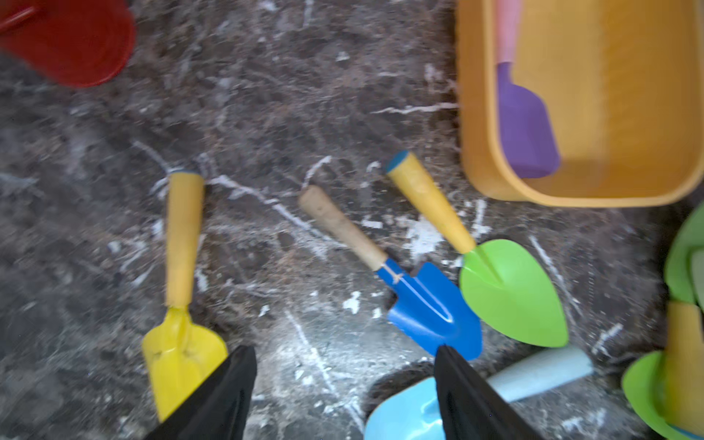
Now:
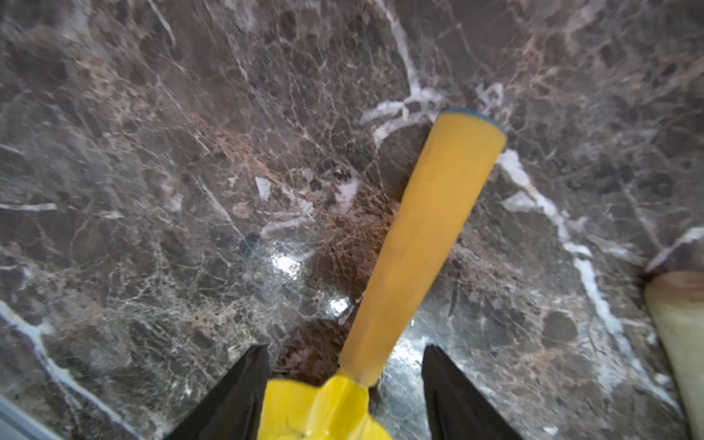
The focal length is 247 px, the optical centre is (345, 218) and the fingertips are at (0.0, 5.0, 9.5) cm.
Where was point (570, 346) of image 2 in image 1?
[294, 244]
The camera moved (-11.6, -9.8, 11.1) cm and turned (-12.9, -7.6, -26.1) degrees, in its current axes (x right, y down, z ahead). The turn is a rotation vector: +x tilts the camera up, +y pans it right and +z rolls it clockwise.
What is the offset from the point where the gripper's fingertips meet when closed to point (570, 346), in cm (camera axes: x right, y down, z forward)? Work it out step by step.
In image 1: (294, 244)
Lens distortion: small
Corrected for the turn = (294, 244) rotated by (12.9, 7.6, 26.1) degrees = (332, 172)
Disparity in x = 332 - 570 = -238 px
Pixels from centre = 332 - 345 = -13 px
Depth = (focal length * move right - pixels from centre * move ahead) / disparity = (247 * (-11.6) - (-13) * 11.1) / (-238) = (-2865.2 - (-144.3)) / (-238) = -2720.9 / (-238) = 11.4 cm
Right of the camera ~ 10.5 cm
Down from the camera ~ 5.6 cm
From the fingertips = (right, down, depth) - fingertips = (10.5, 5.6, 11.4) - (0.0, 5.0, 9.5) = (10.5, 0.6, 1.9) cm
Between the fingers? no
